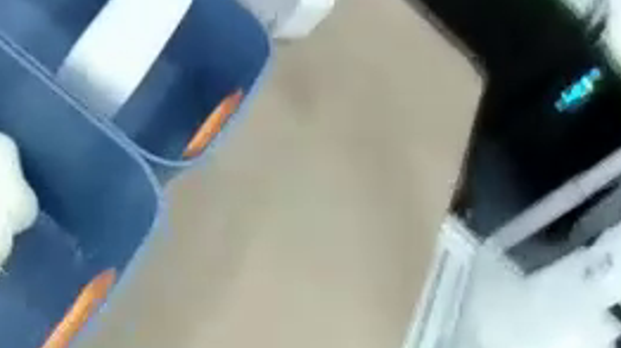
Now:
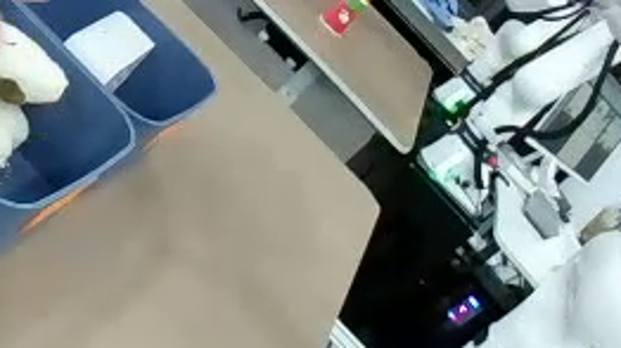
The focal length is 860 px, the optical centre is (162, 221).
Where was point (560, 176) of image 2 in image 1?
out of view
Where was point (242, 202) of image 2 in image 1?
[319, 142]
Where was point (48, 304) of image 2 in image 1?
out of view
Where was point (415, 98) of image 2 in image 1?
out of view
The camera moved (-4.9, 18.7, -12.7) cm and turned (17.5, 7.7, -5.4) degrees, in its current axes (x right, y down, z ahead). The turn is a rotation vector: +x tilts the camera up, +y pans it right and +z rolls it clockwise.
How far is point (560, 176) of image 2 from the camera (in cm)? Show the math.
In image 1: out of view, so can't triangulate
Estimated depth ~ 276.2 cm
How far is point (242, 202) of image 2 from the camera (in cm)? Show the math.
In image 1: (319, 142)
Lens distortion: small
With the camera's turn undone = (319, 142) rotated by (-17.5, -7.7, 5.4) degrees = (197, 417)
Parallax in y = 417 - 202 = 215 px
Pixels from centre = 417 - 221 = 196 px
Depth = (focal length * move down - pixels from centre * move ahead) / parallax = (860 * 18.7 - 196 * (-12.7)) / 215 = (16082 - (-2489.2)) / 215 = 18571.2 / 215 = 86.4 cm
